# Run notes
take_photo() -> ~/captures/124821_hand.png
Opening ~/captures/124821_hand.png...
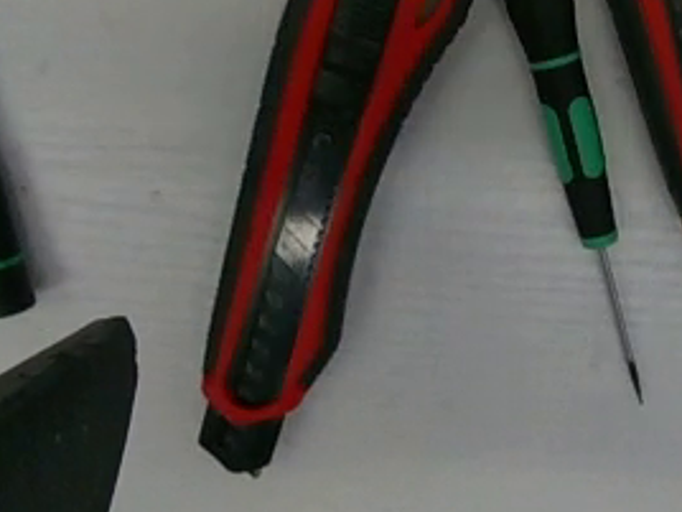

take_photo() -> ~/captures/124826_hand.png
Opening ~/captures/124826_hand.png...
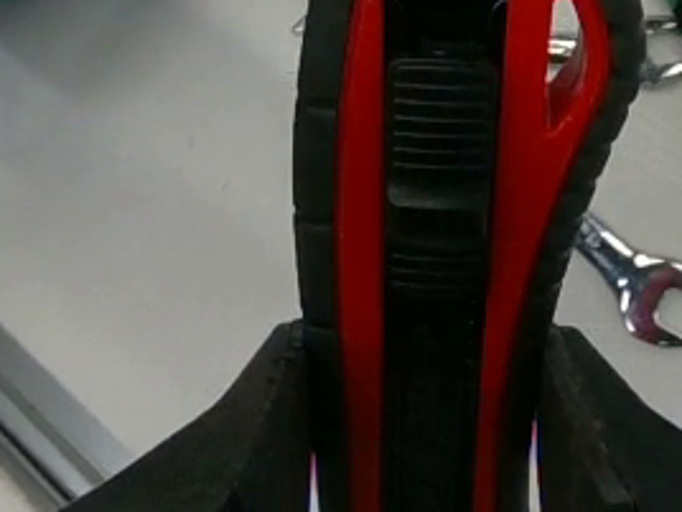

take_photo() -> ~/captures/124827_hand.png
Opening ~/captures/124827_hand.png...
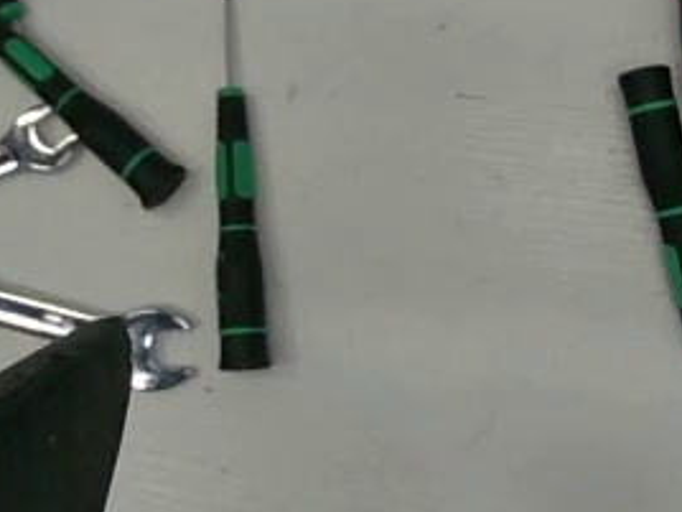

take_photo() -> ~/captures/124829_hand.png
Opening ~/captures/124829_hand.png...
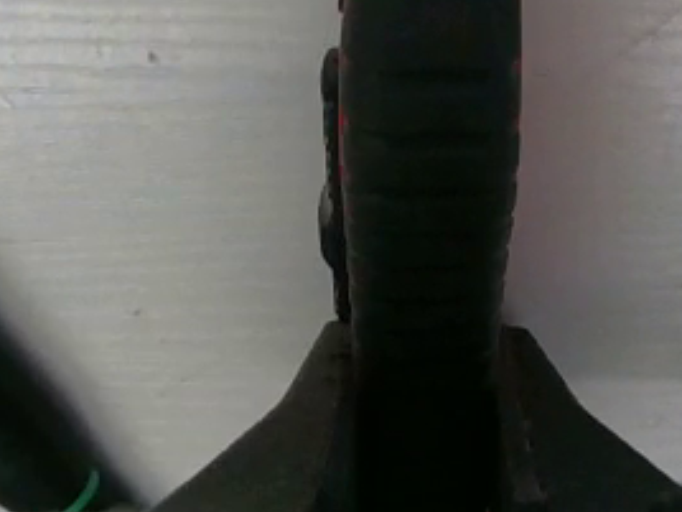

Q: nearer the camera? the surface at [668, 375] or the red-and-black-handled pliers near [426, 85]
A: the red-and-black-handled pliers near [426, 85]
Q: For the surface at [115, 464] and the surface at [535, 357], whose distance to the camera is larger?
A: the surface at [115, 464]
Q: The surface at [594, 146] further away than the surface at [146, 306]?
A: no
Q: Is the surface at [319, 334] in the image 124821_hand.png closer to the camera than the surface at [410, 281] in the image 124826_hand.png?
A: no
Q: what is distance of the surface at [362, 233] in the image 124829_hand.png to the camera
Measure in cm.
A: 9.9 centimeters
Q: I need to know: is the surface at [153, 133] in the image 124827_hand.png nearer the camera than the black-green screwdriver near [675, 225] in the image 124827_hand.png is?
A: no
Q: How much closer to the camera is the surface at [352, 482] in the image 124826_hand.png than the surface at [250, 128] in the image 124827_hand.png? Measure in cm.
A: 21.3 centimeters
